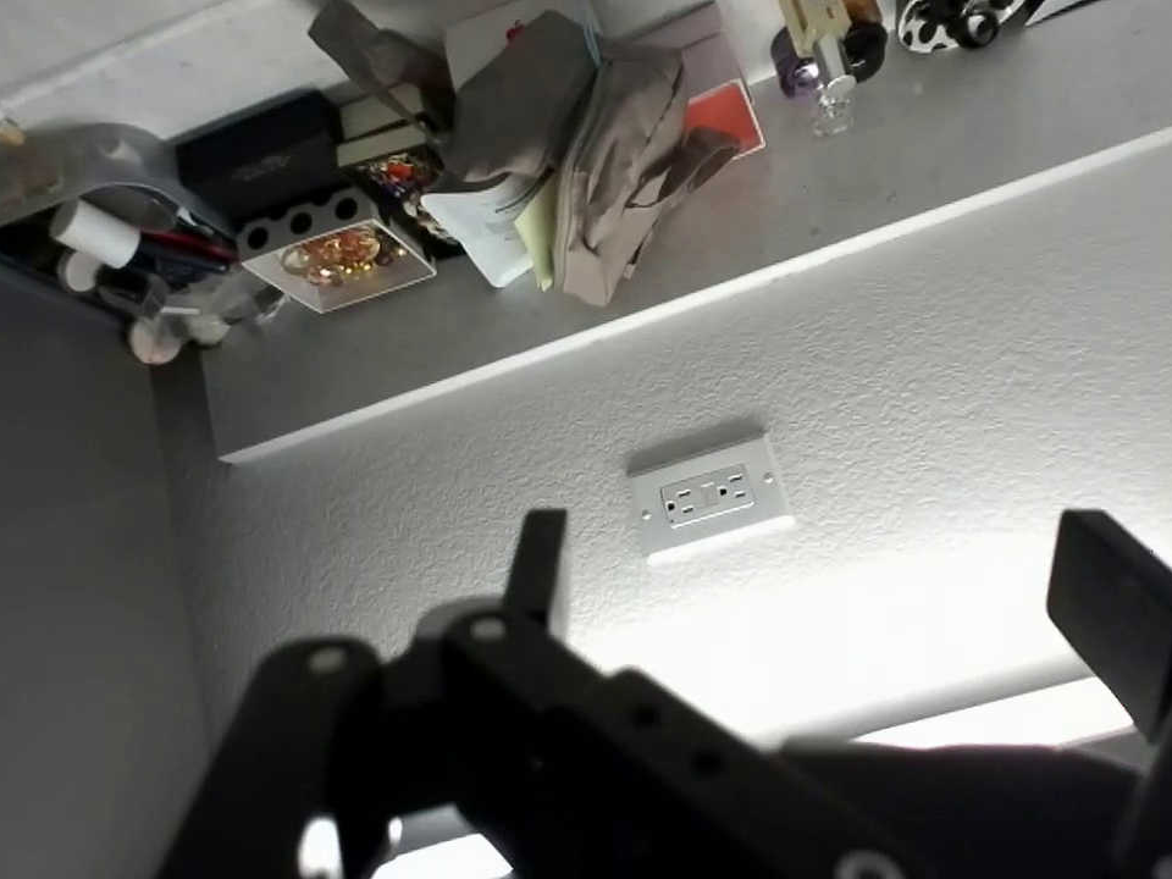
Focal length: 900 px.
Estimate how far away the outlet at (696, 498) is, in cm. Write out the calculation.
True span ≈ 6.5 cm
Edges: (664, 508), (750, 483)
Span in the image = sqrt((750 - 664)^2 + (508 - 483)^2) = 90 px
Depth = focal length * true span / span in the image = 900 * 6.5 / 90 = 65.0 cm
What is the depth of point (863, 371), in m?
0.656
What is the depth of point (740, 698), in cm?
62.9
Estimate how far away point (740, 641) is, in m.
0.635
